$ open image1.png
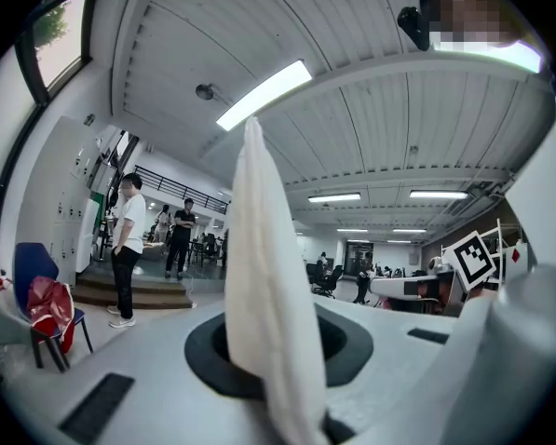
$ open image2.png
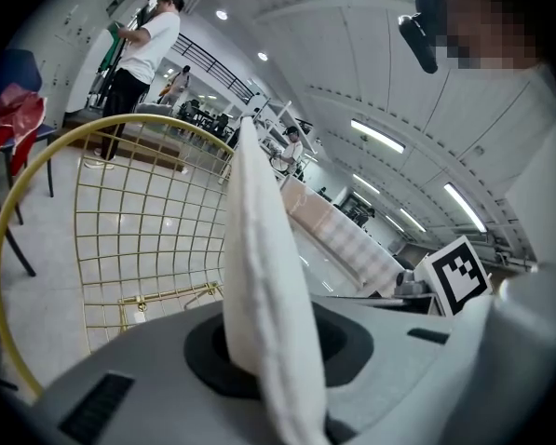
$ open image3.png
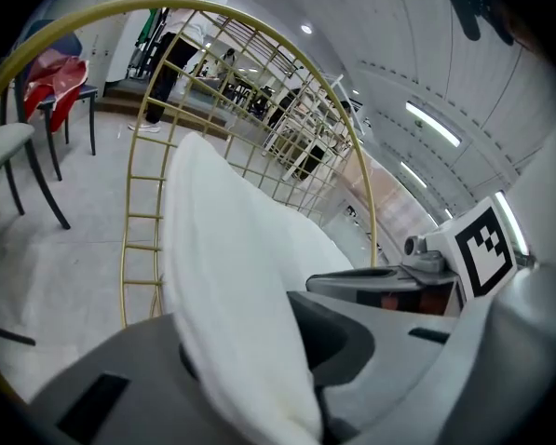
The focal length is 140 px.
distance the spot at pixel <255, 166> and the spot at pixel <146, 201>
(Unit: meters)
about 1.4 m
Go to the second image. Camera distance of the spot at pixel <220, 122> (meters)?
about 3.9 m
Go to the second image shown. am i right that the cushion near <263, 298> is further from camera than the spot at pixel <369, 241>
no
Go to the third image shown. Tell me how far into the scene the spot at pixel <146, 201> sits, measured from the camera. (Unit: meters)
about 0.6 m
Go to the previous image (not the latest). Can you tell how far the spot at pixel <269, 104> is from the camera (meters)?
about 2.4 m
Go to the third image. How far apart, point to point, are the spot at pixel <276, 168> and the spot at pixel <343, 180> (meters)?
about 1.7 m
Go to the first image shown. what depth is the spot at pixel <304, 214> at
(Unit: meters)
about 5.0 m
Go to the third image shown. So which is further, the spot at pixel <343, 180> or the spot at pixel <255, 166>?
the spot at pixel <255, 166>
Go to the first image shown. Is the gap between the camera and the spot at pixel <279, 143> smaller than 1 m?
no
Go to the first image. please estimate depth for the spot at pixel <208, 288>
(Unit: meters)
about 2.7 m
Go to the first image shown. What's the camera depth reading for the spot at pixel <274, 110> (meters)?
about 1.3 m
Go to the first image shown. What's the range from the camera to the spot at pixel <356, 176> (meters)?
about 2.5 m
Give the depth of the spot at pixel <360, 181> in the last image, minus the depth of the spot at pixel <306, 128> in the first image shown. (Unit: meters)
-1.1 m
